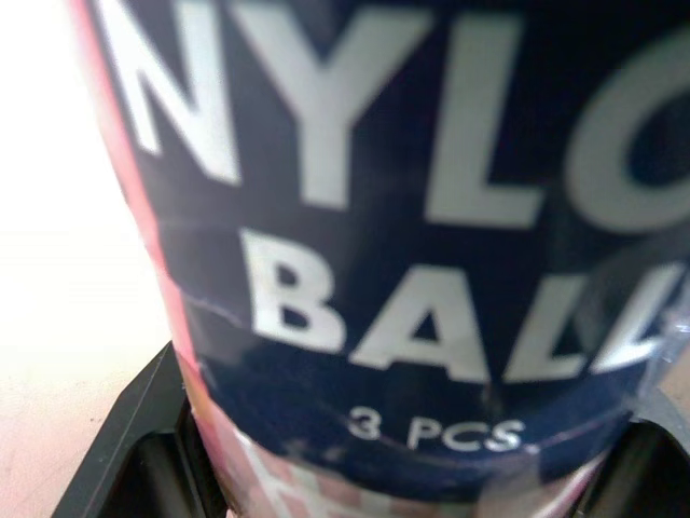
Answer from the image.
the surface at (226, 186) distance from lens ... 3.9 cm
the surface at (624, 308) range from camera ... 4.3 cm
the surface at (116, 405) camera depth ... 6.2 cm
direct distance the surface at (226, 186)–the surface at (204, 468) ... 4.8 cm
